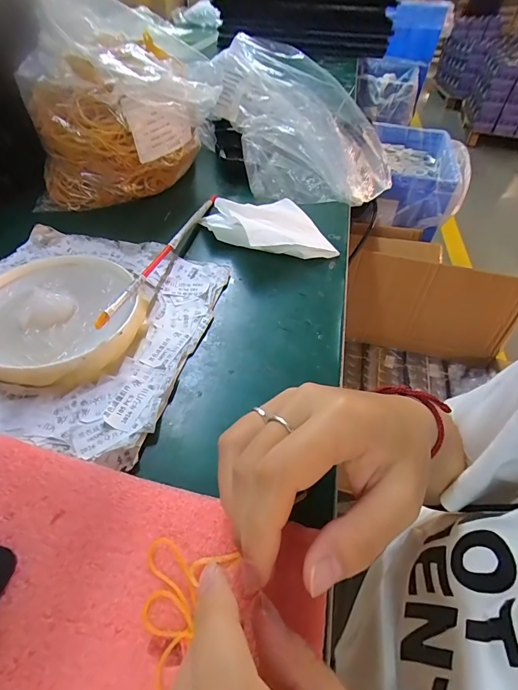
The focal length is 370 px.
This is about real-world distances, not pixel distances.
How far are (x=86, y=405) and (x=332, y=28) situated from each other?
122.7cm

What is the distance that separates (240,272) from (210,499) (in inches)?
8.13

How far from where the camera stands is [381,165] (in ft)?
1.423

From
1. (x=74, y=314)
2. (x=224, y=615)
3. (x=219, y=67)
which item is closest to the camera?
(x=224, y=615)

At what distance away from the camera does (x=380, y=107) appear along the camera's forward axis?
206.3 cm

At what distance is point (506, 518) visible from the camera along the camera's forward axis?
0.809 feet

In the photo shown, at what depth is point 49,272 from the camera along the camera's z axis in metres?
0.290

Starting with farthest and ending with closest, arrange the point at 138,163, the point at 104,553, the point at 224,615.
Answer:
the point at 138,163 → the point at 104,553 → the point at 224,615

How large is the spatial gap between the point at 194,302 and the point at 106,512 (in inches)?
6.55

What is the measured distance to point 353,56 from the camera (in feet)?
3.517

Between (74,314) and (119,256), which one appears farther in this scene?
(119,256)

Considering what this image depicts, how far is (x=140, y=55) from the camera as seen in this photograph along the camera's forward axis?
317 mm

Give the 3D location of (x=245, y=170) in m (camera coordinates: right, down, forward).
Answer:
(-0.016, -0.203, 0.419)

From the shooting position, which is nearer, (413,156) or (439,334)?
(439,334)

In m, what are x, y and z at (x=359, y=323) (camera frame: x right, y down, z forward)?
(0.246, -0.054, 0.909)

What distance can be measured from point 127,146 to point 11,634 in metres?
0.373

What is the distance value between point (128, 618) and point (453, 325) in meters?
0.889

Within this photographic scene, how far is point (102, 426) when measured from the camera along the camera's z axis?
0.220 metres

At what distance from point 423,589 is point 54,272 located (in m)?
0.374

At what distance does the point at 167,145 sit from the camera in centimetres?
37.3

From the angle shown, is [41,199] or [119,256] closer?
[119,256]

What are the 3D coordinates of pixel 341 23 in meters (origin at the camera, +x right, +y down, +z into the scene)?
(0.222, -0.872, 0.966)

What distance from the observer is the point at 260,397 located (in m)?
0.250
